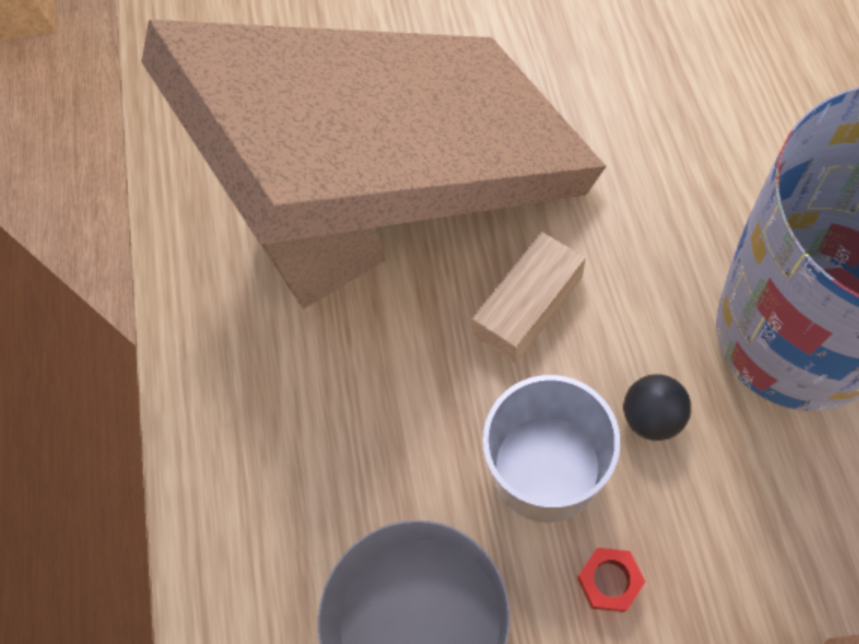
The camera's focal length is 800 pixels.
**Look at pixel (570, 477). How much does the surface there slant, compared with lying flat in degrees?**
0

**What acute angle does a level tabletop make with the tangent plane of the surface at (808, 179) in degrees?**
87

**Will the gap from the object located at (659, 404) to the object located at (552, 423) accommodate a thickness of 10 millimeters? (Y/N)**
Y.

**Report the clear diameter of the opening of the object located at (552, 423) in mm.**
67

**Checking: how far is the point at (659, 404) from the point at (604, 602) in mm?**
115

